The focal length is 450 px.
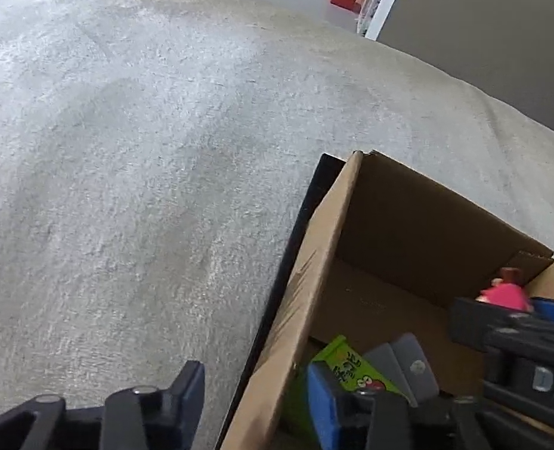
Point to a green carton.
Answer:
(347,374)

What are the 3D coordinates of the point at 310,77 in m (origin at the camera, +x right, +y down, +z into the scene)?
(0.042, -0.179, 0.517)

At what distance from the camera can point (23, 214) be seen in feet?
0.90

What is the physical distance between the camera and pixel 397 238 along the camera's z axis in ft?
0.93

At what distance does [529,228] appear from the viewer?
455 millimetres

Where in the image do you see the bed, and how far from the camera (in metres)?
(25, 166), 0.302 metres

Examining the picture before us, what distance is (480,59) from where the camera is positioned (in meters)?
1.47

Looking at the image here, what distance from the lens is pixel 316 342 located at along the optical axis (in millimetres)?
266

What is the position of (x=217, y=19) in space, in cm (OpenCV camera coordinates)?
(-7.9, -28.4, 56.1)

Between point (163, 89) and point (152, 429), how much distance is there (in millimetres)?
380

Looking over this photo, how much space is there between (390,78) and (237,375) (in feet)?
1.59

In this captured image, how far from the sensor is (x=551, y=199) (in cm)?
51.5

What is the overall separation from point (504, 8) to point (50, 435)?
171.2 cm

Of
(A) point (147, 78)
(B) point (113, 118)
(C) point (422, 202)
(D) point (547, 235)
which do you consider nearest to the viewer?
(C) point (422, 202)

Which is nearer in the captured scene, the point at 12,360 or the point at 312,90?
the point at 12,360

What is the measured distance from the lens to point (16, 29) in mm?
439

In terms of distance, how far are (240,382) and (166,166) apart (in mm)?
182

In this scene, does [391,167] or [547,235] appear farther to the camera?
[547,235]

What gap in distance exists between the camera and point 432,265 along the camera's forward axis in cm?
28.8
